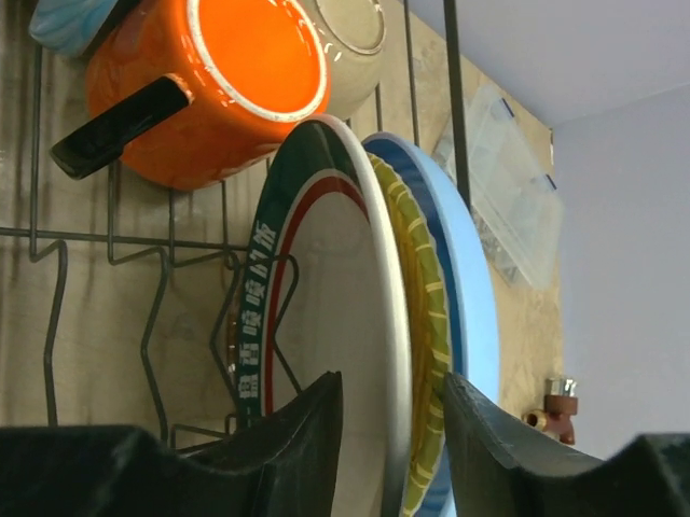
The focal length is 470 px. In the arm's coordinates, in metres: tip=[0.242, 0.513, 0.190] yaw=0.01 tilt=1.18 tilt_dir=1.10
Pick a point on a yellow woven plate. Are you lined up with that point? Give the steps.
Yellow woven plate: at (422, 280)
Spot straight below the gripper: (392, 379)
Gap right in the picture ≈ -0.004 m
Gap up in the picture ≈ 0.029 m
Picture right, in the arm's axes = (cos(yaw), sin(yaw)) = (cos(0.01), sin(0.01)) = (1.000, 0.010)
Picture up, in the arm's axes = (-sin(yaw), cos(yaw)) = (-0.010, 1.000)
Move = gap right × picture right + gap up × picture up = -0.004 × (1.000, 0.010) + 0.029 × (-0.010, 1.000) = (-0.004, 0.029) m
New position = tip + move = (0.242, 0.513) + (-0.004, 0.029) = (0.238, 0.542) m
Length of the move = √((-0.004)² + 0.029²) = 0.029 m
Lined up (within 0.02 m)? 0.029 ≥ 0.02, so no
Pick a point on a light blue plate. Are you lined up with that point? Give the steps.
Light blue plate: at (473, 291)
Spot straight below the gripper: (392, 379)
Gap right in the picture ≈ 0.016 m
Gap up in the picture ≈ 0.028 m
Picture right, in the arm's axes = (cos(yaw), sin(yaw)) = (cos(0.01), sin(0.01)) = (1.000, 0.010)
Picture up, in the arm's axes = (-sin(yaw), cos(yaw)) = (-0.010, 1.000)
Move = gap right × picture right + gap up × picture up = 0.016 × (1.000, 0.010) + 0.028 × (-0.010, 1.000) = (0.016, 0.028) m
New position = tip + move = (0.242, 0.513) + (0.016, 0.028) = (0.258, 0.541) m
Length of the move = √(0.016² + 0.028²) = 0.032 m
Lined up (within 0.02 m)? 0.032 ≥ 0.02, so no
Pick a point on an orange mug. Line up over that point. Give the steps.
Orange mug: at (204, 86)
Spot straight below the gripper: (392, 379)
Gap right in the picture ≈ -0.038 m
Gap up in the picture ≈ 0.113 m
Picture right, in the arm's axes = (cos(yaw), sin(yaw)) = (cos(0.01), sin(0.01)) = (1.000, 0.010)
Picture up, in the arm's axes = (-sin(yaw), cos(yaw)) = (-0.010, 1.000)
Move = gap right × picture right + gap up × picture up = -0.038 × (1.000, 0.010) + 0.113 × (-0.010, 1.000) = (-0.039, 0.113) m
New position = tip + move = (0.242, 0.513) + (-0.039, 0.113) = (0.203, 0.626) m
Length of the move = √((-0.039)² + 0.113²) = 0.120 m
Already lined up (within 0.02 m)? 0.120 ≥ 0.02, so no
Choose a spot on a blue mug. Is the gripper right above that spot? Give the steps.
Blue mug: at (69, 22)
Spot straight below the gripper: (392, 379)
Gap right in the picture ≈ -0.080 m
Gap up in the picture ≈ 0.134 m
Picture right, in the arm's axes = (cos(yaw), sin(yaw)) = (cos(0.01), sin(0.01)) = (1.000, 0.010)
Picture up, in the arm's axes = (-sin(yaw), cos(yaw)) = (-0.010, 1.000)
Move = gap right × picture right + gap up × picture up = -0.080 × (1.000, 0.010) + 0.134 × (-0.010, 1.000) = (-0.081, 0.133) m
New position = tip + move = (0.242, 0.513) + (-0.081, 0.133) = (0.161, 0.646) m
Length of the move = √((-0.081)² + 0.133²) = 0.156 m
Lined up (within 0.02 m)? 0.156 ≥ 0.02, so no
